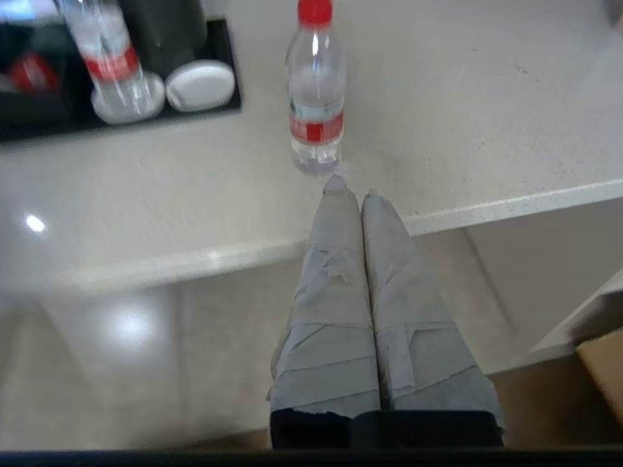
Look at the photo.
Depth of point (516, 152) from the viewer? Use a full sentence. Seen from the camera, point (516, 152) lies at a depth of 540 millimeters.
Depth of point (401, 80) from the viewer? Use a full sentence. Seen from the camera, point (401, 80) lies at a depth of 628 millimeters.
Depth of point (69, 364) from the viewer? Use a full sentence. Seen from the camera, point (69, 364) lies at a depth of 1292 millimeters.
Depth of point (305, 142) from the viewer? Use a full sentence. Seen from the camera, point (305, 142) lies at a depth of 467 millimeters.
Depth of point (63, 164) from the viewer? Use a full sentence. Seen from the camera, point (63, 164) lies at a depth of 547 millimeters.
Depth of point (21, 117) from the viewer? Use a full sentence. Seen from the camera, point (21, 117) lies at a depth of 554 millimeters.
